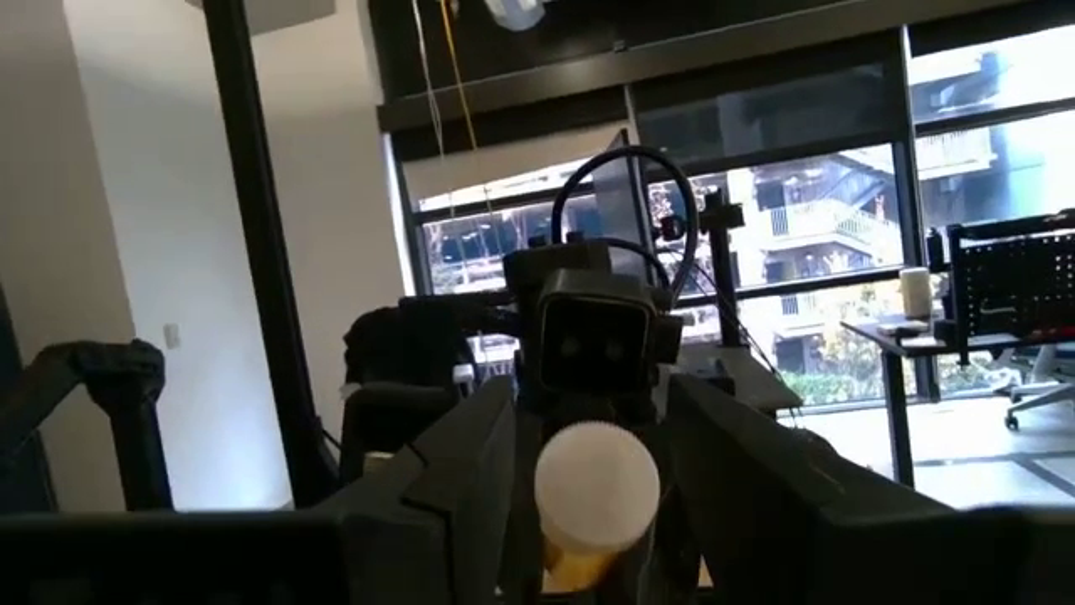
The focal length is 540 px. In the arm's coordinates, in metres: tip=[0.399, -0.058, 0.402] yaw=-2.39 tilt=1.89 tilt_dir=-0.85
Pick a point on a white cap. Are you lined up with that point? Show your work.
White cap: at (597, 489)
Where the gripper would land if lowered vertically: (609, 486)
Offset right in the image ≈ -0.003 m
Offset up in the image ≈ 0.001 m
Image right, in the arm's axes = (cos(yaw), sin(yaw)) = (cos(-2.39), sin(-2.39)) = (-0.731, -0.683)
Image up, in the arm's axes = (-sin(yaw), cos(yaw)) = (0.683, -0.731)
Move = offset right × image right + offset up × image up = -0.003 × (-0.731, -0.683) + 0.001 × (0.683, -0.731) = (0.003, 0.001) m
Target = tip + move = (0.399, -0.058) + (0.003, 0.001) = (0.402, -0.057) m
Length of the move = √(0.003² + 0.001²) = 0.003 m
Lined up (within 0.02 m)? 0.003 < 0.02, so yes
